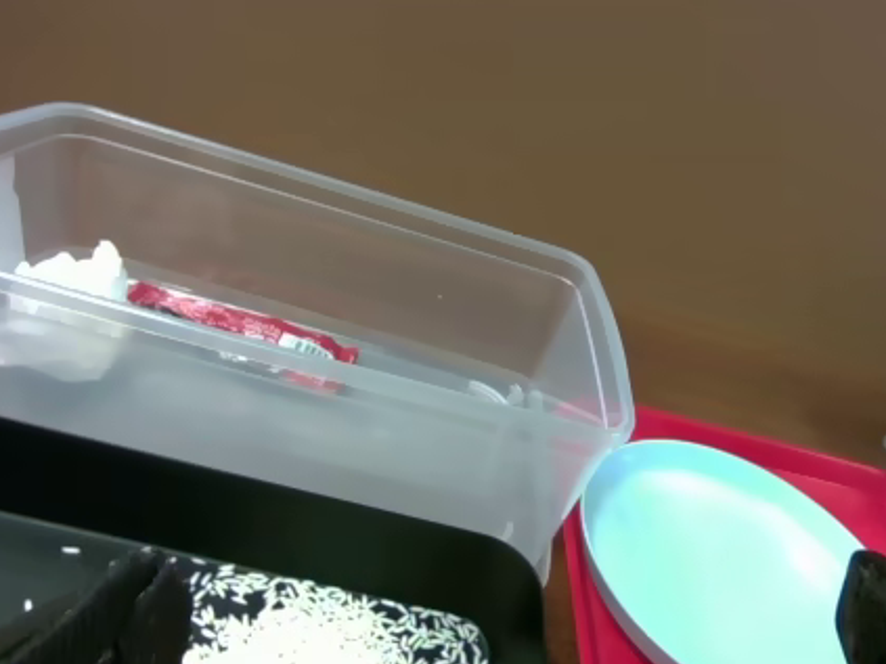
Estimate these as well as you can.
How far does the TCP still need to travel forward to reach the level of the plate near x=719, y=551? Report lengths in metres. Reply in plain English.
Answer: Around 0.22 meters to go.
Tell me how far the end effector's fingertips are from the white tissue near x=49, y=340. Report lengths in metres. Reply in plain English.
Answer: 0.22 meters in a straight line.
My fingers vs the red wrapper near x=231, y=315: how far apart, left to right? Report lengths in metres. Reply in plain English.
Answer: Maybe 0.17 meters to the left.
how much further does the gripper need to advance to be level with the red wrapper near x=231, y=315
Report lengths in metres. Reply in plain English.
Answer: Still 0.30 meters.
Is it a move to the right to line the TCP up with the plate near x=719, y=551? Answer yes or no.
Answer: yes
